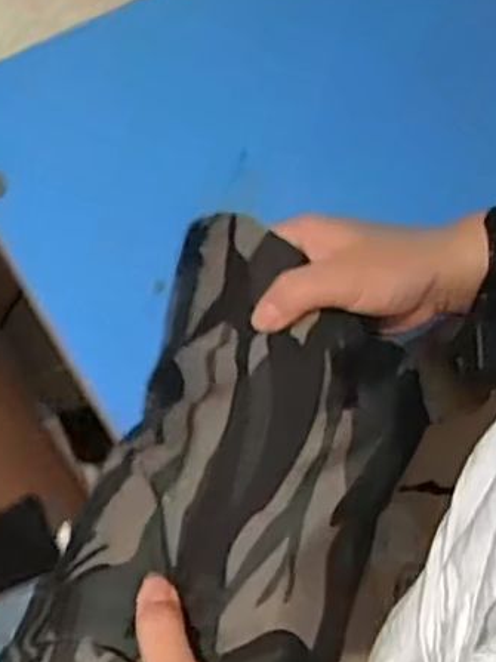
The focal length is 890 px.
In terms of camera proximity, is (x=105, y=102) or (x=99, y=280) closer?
(x=105, y=102)

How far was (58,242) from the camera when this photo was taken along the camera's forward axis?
94.1 cm

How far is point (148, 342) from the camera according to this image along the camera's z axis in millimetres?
1027

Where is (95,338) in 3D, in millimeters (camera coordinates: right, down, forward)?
(-171, 9, 1007)

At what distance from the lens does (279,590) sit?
39.8cm

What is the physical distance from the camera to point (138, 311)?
3.306 ft

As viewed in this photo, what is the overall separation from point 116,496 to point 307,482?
3.79 inches

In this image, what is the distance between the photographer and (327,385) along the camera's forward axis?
16.56 inches

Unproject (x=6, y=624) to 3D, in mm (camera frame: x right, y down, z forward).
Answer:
(-150, 182, 557)

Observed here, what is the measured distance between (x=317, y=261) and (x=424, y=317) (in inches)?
2.65

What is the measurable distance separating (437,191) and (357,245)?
2.477ft

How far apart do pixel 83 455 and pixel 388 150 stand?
0.551 metres

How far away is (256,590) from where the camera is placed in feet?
1.302

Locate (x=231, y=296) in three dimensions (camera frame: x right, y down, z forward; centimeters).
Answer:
(-0.8, -1.7, 44.6)

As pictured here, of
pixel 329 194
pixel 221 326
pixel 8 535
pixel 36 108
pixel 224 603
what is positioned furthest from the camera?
pixel 329 194

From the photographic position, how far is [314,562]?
1.326 ft

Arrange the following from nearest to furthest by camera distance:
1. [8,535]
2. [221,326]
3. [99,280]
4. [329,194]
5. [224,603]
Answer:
[224,603]
[221,326]
[8,535]
[99,280]
[329,194]

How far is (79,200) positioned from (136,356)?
199 millimetres

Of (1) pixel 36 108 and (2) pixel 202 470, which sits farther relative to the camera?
(1) pixel 36 108

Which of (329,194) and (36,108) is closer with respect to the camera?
(36,108)

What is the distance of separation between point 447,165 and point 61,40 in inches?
21.22

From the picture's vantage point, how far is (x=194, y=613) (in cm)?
39.9

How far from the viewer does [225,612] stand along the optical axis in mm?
394
